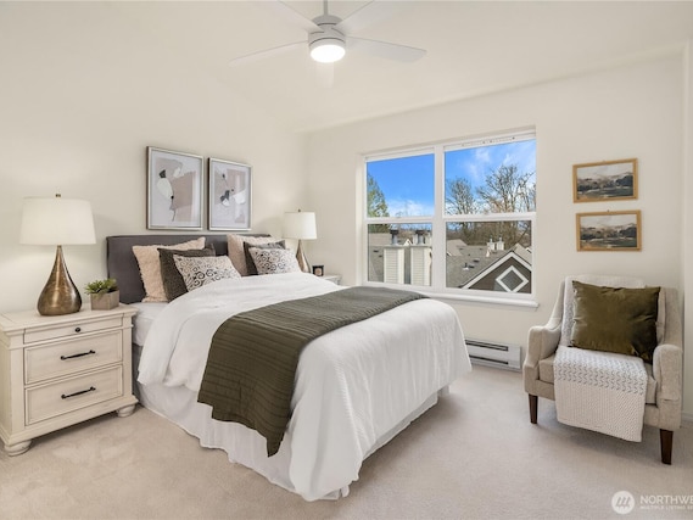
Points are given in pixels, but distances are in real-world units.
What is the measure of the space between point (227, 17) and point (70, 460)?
125 inches

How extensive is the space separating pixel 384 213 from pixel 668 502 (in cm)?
333

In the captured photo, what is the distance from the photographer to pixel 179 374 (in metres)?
2.20

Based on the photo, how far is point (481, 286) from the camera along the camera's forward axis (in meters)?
3.89

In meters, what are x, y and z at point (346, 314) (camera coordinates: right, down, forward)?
(0.00, 0.31, 2.18)

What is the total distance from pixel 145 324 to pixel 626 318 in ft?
10.3

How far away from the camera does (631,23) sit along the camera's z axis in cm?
258

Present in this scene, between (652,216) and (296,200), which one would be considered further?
(296,200)

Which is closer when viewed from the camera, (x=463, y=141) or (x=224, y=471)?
(x=224, y=471)

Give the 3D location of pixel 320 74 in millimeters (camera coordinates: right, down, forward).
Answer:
(-193, -1371, 2841)

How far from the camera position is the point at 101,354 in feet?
7.99

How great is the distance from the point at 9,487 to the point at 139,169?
2.31m

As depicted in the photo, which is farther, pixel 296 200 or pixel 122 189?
pixel 296 200

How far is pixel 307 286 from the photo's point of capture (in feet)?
10.0

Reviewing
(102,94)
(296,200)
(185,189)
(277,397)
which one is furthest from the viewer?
(296,200)

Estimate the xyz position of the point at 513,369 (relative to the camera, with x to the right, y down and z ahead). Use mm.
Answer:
(1501, 990, 3522)

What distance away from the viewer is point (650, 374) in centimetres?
222

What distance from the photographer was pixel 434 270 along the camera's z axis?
4132mm

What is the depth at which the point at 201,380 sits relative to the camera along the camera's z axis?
6.66 ft

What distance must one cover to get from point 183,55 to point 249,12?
0.94 m

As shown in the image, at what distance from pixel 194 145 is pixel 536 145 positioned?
10.2ft

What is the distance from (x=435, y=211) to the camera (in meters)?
4.11

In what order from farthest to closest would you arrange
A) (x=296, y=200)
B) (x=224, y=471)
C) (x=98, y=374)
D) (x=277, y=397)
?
(x=296, y=200) → (x=98, y=374) → (x=224, y=471) → (x=277, y=397)
